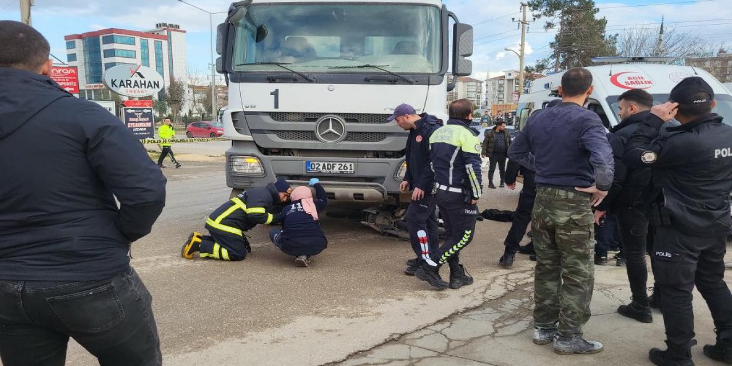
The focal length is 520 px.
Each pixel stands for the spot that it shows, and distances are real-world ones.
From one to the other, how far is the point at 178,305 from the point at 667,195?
391 centimetres

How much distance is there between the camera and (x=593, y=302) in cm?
477

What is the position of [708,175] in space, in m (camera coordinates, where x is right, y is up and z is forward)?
(2.15, 0.04, 3.28)

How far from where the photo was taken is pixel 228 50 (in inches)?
251

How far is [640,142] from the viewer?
362 cm

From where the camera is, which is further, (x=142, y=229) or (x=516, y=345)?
(x=516, y=345)

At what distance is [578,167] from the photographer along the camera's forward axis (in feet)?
11.8

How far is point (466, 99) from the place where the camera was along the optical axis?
5.36 m

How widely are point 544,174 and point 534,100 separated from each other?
7652mm

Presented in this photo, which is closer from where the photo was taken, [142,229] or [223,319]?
[142,229]

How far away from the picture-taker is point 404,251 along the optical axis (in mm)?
6555

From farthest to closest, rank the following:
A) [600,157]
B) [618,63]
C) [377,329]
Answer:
[618,63] > [377,329] > [600,157]

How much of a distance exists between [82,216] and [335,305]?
2937mm

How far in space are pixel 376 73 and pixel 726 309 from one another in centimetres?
413

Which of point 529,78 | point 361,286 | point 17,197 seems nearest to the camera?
point 17,197

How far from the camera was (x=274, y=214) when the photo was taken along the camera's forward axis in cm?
616

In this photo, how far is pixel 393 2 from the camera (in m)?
6.31

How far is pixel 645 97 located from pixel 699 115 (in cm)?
122

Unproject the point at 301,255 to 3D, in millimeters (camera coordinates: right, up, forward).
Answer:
(-716, -804, 5770)

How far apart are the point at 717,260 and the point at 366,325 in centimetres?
252

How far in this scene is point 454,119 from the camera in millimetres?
5148

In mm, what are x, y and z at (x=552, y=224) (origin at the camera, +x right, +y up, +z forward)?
(1306, -290, 3658)
